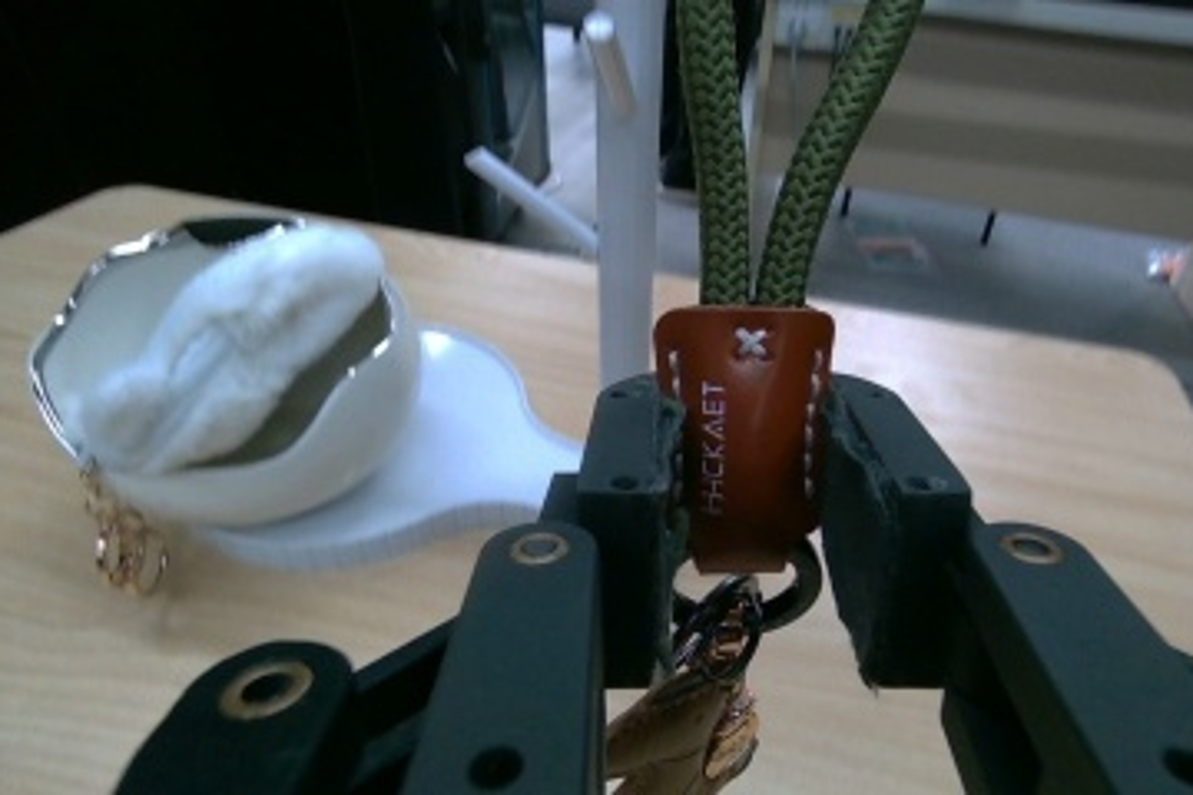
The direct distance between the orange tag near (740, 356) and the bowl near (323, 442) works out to 224 mm.
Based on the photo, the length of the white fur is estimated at 106 mm.
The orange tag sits 91 mm from the camera.
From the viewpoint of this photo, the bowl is 264 mm away.
